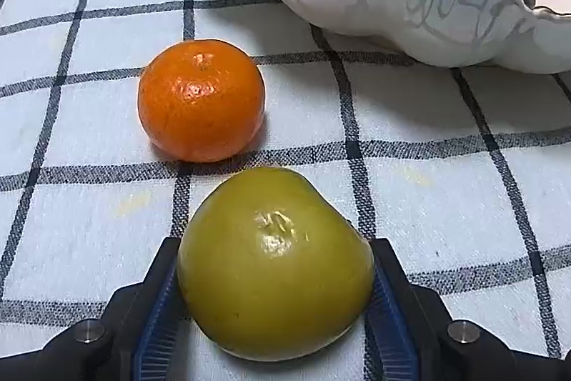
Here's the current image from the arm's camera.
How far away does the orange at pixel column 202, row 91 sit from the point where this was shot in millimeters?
138
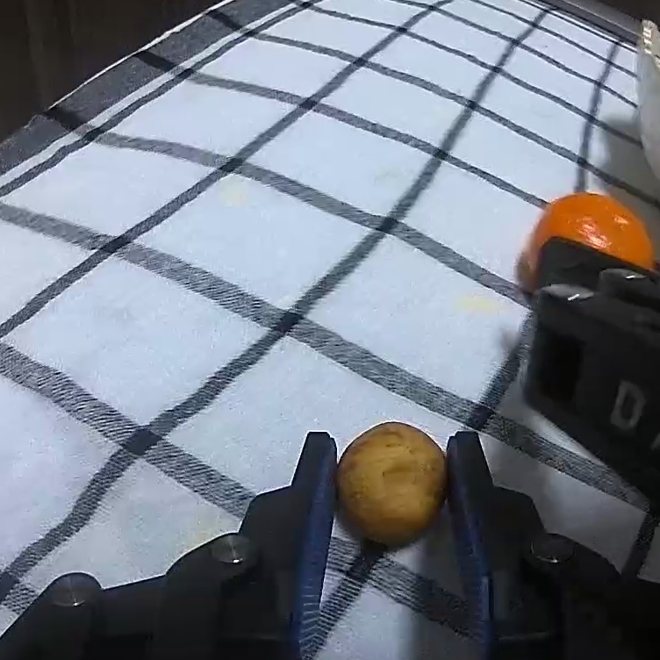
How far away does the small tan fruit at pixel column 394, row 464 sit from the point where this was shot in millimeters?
108
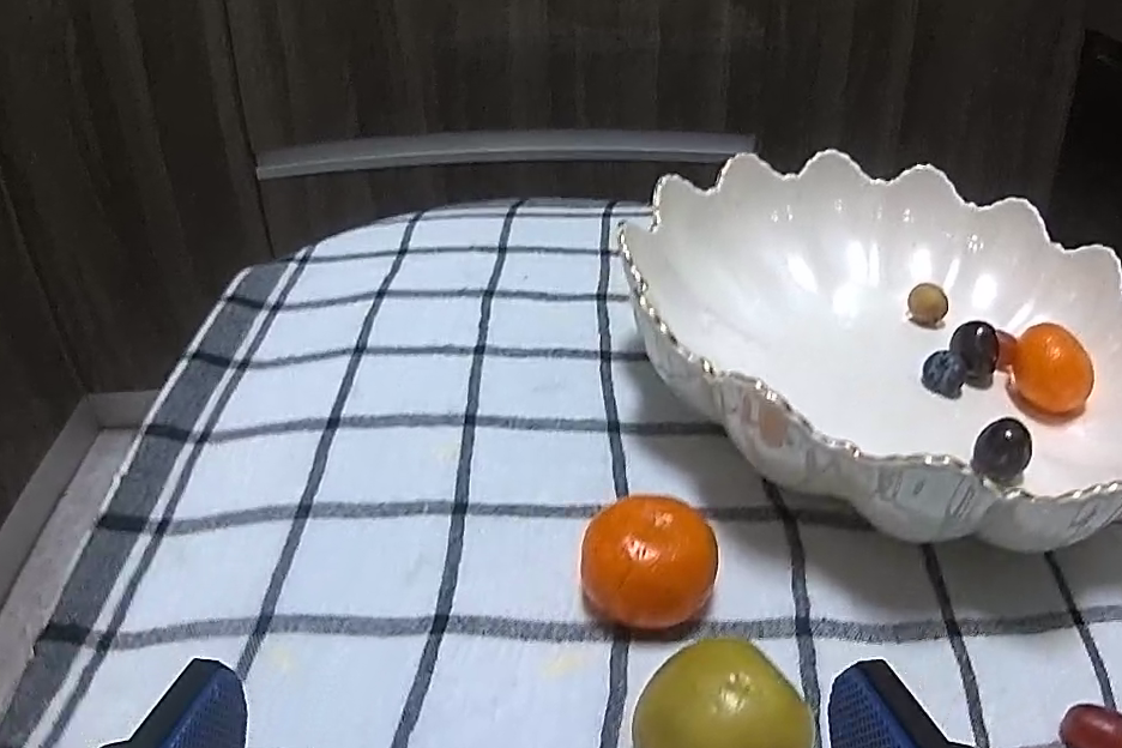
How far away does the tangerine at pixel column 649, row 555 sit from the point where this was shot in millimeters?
221
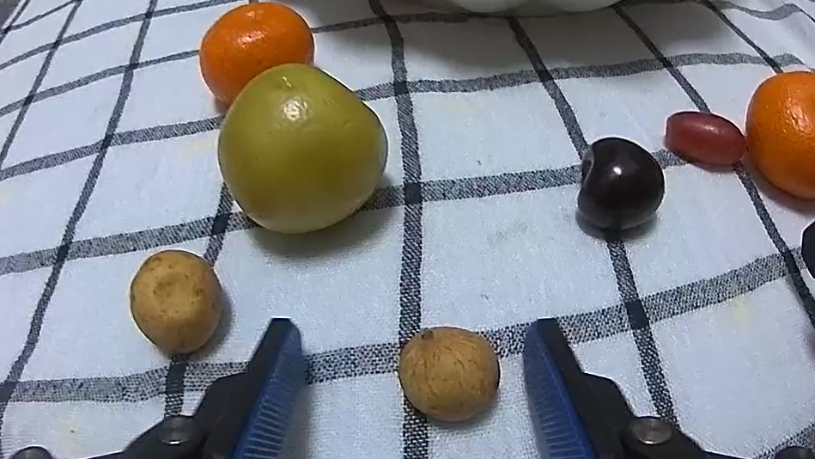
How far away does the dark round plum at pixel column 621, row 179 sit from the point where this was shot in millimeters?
141
